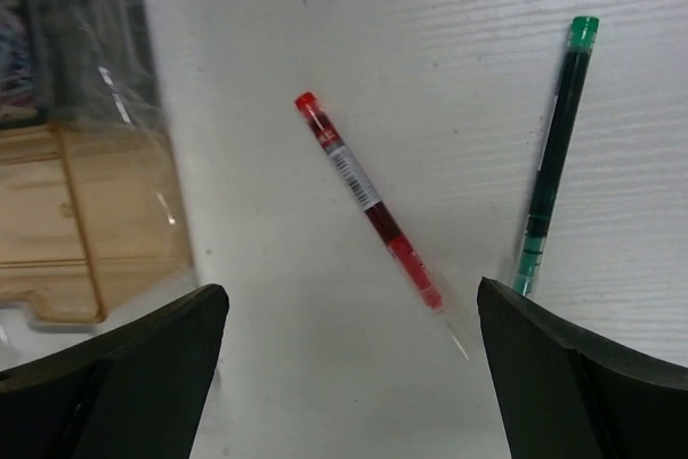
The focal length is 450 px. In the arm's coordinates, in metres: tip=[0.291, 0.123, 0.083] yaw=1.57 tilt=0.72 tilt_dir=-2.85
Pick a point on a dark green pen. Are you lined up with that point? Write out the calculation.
Dark green pen: at (584, 27)
Spot straight below the gripper: (388, 251)
Gap right in the image ~ 0.076 m
Gap up in the image ~ 0.089 m
Image right, in the arm's axes = (cos(yaw), sin(yaw)) = (cos(1.57), sin(1.57)) = (0.001, 1.000)
Image up, in the arm's axes = (-sin(yaw), cos(yaw)) = (-1.000, 0.001)
Move = gap right * image right + gap up * image up = 0.076 * (0.001, 1.000) + 0.089 * (-1.000, 0.001) = (-0.089, 0.076) m
Target = tip + move = (0.291, 0.123) + (-0.089, 0.076) = (0.202, 0.199) m
Length of the move = sqrt((-0.089)**2 + 0.076**2) = 0.117 m
Lined up (within 0.02 m)? 0.117 >= 0.02, so no
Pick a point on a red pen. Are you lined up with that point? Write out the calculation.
Red pen: at (340, 156)
Spot straight below the gripper: (388, 251)
Gap right in the image ~ -0.021 m
Gap up in the image ~ 0.042 m
Image right, in the arm's axes = (cos(yaw), sin(yaw)) = (cos(1.57), sin(1.57)) = (0.001, 1.000)
Image up, in the arm's axes = (-sin(yaw), cos(yaw)) = (-1.000, 0.001)
Move = gap right * image right + gap up * image up = -0.021 * (0.001, 1.000) + 0.042 * (-1.000, 0.001) = (-0.042, -0.021) m
Target = tip + move = (0.291, 0.123) + (-0.042, -0.021) = (0.249, 0.102) m
Length of the move = sqrt((-0.042)**2 + (-0.021)**2) = 0.047 m
Lined up (within 0.02 m)? 0.047 >= 0.02, so no
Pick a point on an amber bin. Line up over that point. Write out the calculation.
Amber bin: at (95, 230)
Spot straight below the gripper: (388, 251)
Gap right in the image ~ -0.106 m
Gap up in the image ~ 0.017 m
Image right, in the arm's axes = (cos(yaw), sin(yaw)) = (cos(1.57), sin(1.57)) = (0.001, 1.000)
Image up, in the arm's axes = (-sin(yaw), cos(yaw)) = (-1.000, 0.001)
Move = gap right * image right + gap up * image up = -0.106 * (0.001, 1.000) + 0.017 * (-1.000, 0.001) = (-0.017, -0.106) m
Target = tip + move = (0.291, 0.123) + (-0.017, -0.106) = (0.274, 0.017) m
Length of the move = sqrt((-0.017)**2 + (-0.106)**2) = 0.107 m
Lined up before moving (within 0.02 m)? 0.107 >= 0.02, so no
